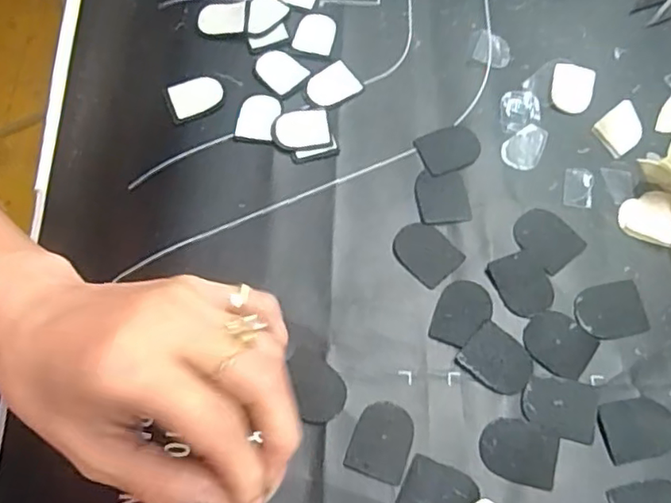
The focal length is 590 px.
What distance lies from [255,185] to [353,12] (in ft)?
0.45

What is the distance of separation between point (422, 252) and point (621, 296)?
0.342 feet

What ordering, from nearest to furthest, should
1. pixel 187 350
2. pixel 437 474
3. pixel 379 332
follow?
1. pixel 187 350
2. pixel 437 474
3. pixel 379 332

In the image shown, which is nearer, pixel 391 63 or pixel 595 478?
pixel 595 478

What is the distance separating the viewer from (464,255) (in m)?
0.32

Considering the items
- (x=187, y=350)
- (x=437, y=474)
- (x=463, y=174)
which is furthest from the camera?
(x=463, y=174)

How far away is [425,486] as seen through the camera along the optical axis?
0.886 feet

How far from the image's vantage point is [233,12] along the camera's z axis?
1.215 feet

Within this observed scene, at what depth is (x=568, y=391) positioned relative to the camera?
0.29m

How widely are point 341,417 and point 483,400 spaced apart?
2.75 inches

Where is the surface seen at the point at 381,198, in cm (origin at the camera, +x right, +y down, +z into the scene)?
(2.6, -2.9, 33.0)

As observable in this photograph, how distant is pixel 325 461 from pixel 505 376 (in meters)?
0.10

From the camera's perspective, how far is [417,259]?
31.5cm

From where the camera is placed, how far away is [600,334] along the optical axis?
0.30 m

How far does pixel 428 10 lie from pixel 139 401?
307 millimetres

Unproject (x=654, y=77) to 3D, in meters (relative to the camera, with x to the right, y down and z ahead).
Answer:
(0.194, -0.106, 0.360)

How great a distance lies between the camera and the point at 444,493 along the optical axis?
269mm

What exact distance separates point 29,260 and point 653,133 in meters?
0.34

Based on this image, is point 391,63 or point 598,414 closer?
point 598,414

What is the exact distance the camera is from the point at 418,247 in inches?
12.54

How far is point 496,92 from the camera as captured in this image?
0.35 metres

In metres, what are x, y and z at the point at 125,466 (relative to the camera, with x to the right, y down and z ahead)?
(-0.074, 0.076, 0.208)

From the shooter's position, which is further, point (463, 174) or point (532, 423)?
point (463, 174)
